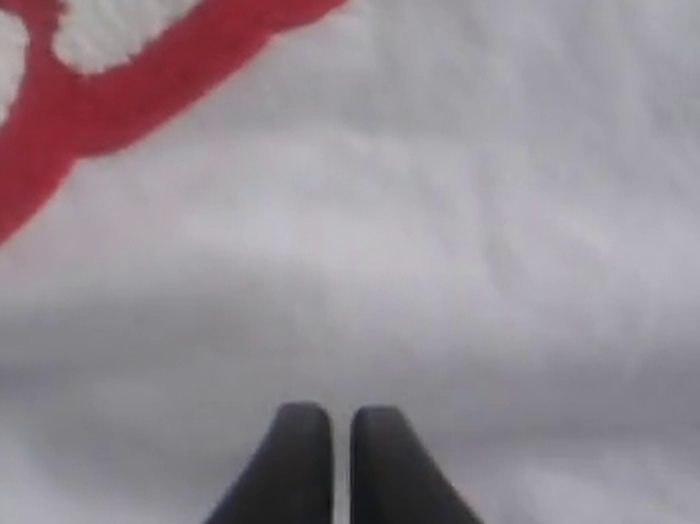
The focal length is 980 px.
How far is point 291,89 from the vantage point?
16.2cm

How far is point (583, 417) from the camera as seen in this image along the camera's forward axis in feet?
0.544

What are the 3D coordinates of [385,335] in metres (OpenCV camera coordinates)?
(0.006, 0.012, 0.160)

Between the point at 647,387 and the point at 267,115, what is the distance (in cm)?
7.9

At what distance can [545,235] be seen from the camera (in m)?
0.170

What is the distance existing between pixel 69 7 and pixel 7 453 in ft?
0.217

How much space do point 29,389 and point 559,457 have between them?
0.085 meters

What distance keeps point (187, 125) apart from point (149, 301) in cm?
2.9

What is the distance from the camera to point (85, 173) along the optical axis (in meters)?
0.149

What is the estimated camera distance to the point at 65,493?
143 mm

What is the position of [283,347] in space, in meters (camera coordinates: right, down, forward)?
(-0.011, 0.013, 0.155)

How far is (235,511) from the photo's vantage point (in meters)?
0.090

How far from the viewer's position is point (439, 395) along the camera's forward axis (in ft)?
0.526

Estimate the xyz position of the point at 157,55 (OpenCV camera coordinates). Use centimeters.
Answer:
(-3.0, -3.2, 15.3)

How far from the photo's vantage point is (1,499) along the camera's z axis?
140 millimetres

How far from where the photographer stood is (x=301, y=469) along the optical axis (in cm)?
9.8

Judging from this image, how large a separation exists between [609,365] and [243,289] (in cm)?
6.4

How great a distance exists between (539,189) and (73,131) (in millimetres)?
78
